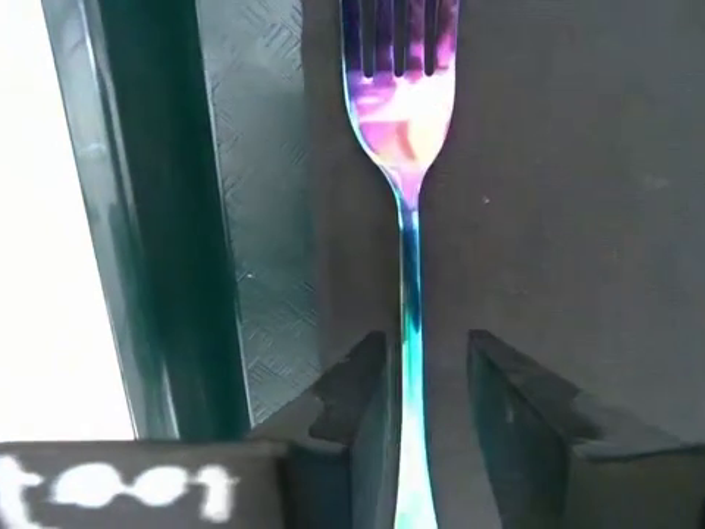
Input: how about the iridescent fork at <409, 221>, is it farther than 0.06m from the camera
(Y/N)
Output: Y
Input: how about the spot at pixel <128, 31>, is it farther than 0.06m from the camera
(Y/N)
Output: Y
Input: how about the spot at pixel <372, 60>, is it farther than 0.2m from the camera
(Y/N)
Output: N
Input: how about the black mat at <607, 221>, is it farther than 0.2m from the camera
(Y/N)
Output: N
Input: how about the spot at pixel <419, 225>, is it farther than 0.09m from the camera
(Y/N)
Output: Y
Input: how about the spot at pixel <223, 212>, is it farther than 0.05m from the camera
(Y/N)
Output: Y
